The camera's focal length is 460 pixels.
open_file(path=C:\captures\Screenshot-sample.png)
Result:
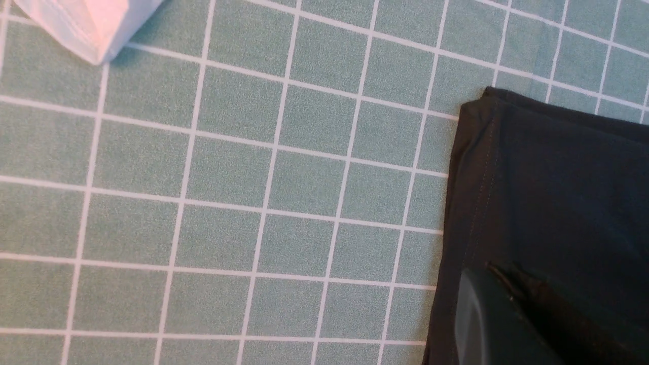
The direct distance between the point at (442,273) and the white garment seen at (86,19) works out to 271mm.
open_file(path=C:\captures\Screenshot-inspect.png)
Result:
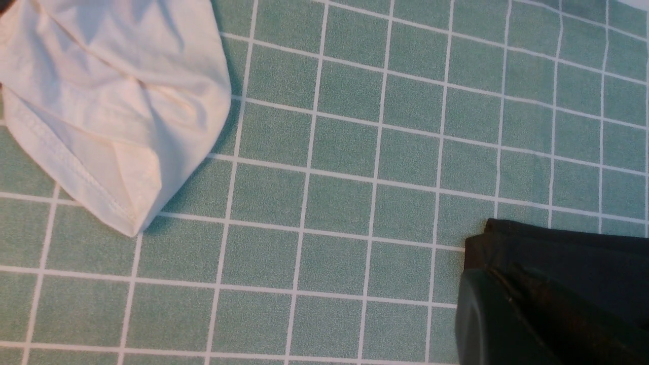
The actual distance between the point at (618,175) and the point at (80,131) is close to 409mm.
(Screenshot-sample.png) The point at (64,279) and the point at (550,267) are 334mm apart.
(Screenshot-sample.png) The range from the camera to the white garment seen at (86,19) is 239mm.
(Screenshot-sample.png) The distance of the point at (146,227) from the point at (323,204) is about 108mm.
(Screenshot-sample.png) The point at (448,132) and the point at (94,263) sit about 241mm from each other.
